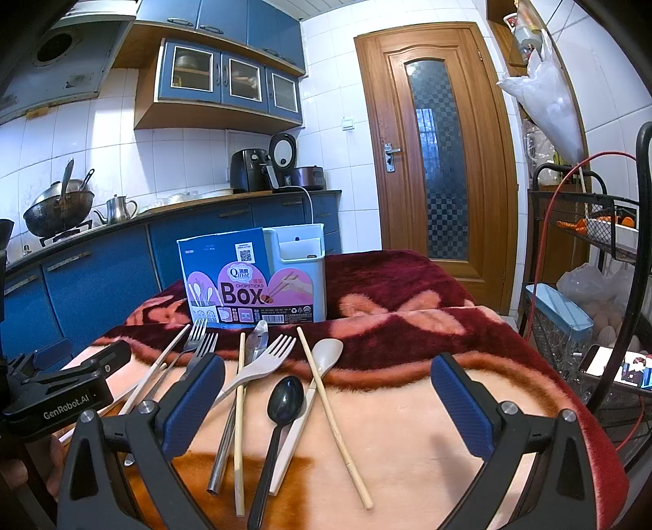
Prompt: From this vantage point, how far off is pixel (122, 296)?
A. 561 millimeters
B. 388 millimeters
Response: A.

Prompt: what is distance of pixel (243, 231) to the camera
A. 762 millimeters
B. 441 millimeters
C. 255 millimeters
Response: C.

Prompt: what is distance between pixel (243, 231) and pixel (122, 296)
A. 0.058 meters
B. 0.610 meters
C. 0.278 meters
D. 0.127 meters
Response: B.

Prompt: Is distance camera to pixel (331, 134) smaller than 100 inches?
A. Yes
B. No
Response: A.

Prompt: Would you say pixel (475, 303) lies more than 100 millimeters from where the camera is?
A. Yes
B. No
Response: A.

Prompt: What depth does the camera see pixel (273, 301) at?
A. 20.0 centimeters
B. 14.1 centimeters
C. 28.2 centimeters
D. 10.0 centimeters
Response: C.

